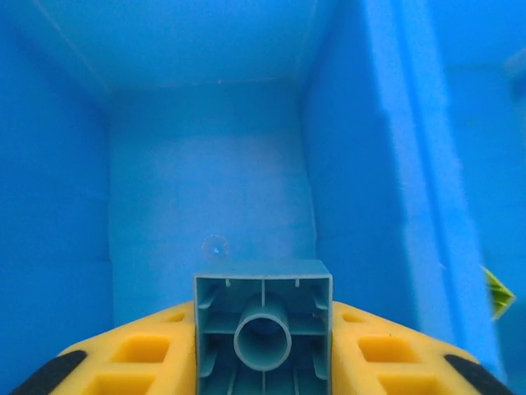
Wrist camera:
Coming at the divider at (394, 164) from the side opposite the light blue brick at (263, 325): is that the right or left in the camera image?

right

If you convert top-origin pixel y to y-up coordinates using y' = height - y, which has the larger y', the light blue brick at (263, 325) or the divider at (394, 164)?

the divider

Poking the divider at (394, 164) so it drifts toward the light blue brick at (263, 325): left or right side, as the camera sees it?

right

